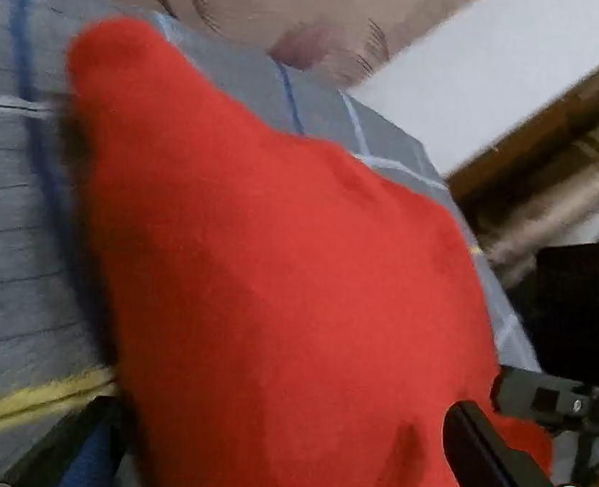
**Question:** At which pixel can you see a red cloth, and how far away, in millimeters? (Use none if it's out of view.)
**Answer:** (274, 338), 105 mm

